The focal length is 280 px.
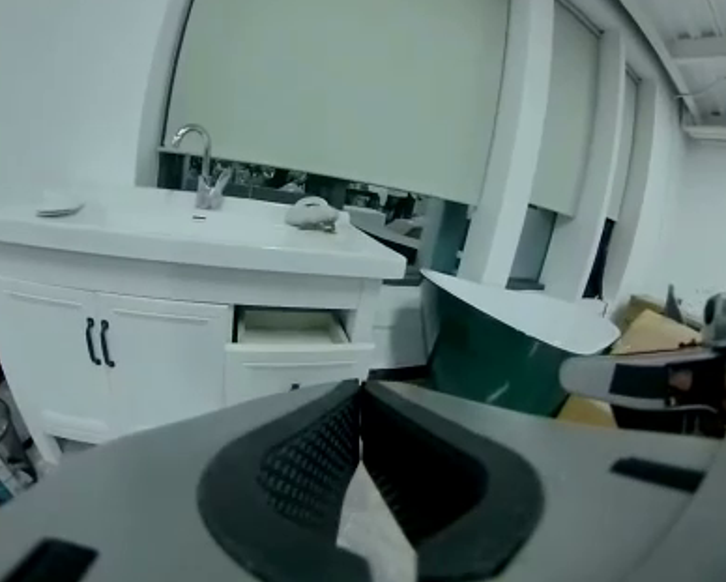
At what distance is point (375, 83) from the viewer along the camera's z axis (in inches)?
41.31

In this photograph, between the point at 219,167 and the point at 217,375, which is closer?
the point at 217,375

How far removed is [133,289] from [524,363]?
102.9 centimetres

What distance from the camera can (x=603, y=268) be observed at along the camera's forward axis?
2175mm

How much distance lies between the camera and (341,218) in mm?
1029

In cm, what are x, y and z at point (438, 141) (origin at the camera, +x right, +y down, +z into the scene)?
(38.5, -73.7, 125.6)

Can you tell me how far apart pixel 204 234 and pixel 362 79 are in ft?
3.277

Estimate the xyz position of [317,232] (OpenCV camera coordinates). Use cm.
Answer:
(-14.8, -18.5, 88.5)

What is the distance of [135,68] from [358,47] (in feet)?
2.968

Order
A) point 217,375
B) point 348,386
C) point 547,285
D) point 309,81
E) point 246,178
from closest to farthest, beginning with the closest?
point 348,386, point 217,375, point 309,81, point 246,178, point 547,285

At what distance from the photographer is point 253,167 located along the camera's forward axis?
111.1 centimetres

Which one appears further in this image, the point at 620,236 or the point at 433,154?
the point at 620,236

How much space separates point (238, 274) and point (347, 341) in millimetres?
307

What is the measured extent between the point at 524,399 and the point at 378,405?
98.9cm

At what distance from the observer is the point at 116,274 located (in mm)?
469

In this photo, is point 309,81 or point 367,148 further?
point 367,148

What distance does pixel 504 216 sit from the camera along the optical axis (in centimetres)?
137.0

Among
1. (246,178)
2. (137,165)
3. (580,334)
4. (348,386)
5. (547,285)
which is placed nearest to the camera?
(348,386)

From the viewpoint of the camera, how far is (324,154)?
1.117m

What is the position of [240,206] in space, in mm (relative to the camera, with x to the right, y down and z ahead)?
(-427, -284, 900)

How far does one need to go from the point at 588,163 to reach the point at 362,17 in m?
1.929

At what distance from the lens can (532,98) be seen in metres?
1.164

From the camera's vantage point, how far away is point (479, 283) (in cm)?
149.6
